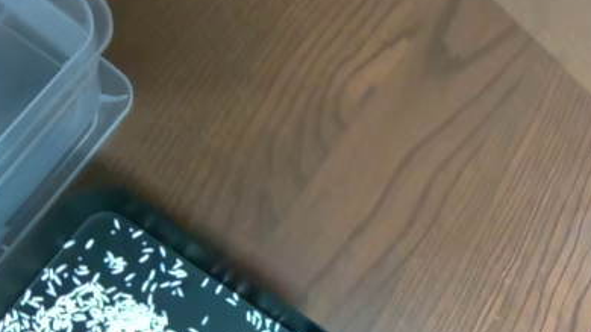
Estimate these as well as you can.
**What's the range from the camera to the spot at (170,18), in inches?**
13.7

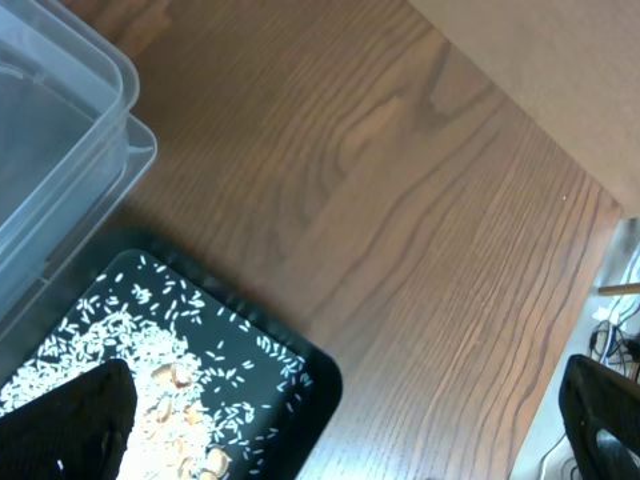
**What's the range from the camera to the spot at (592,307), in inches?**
58.7

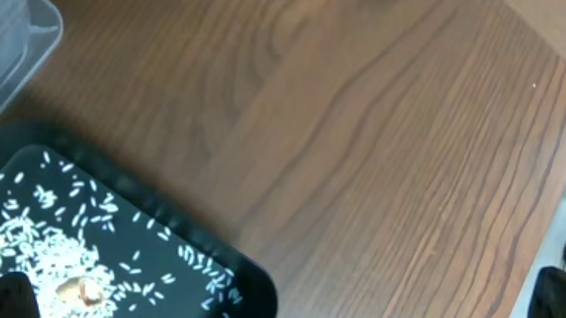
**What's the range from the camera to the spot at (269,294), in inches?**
12.5

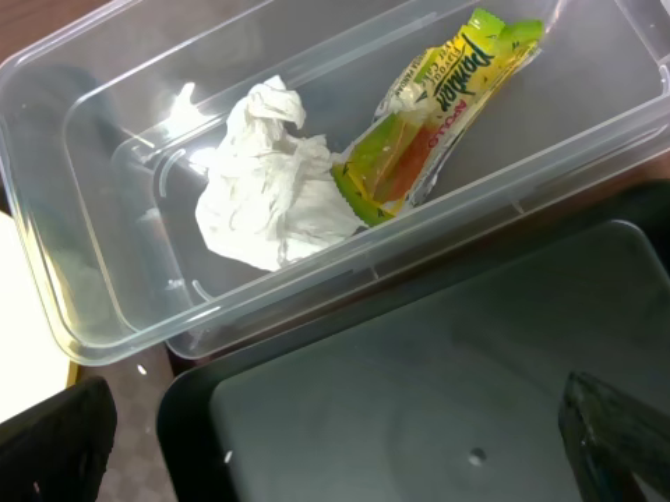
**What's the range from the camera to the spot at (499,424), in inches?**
8.9

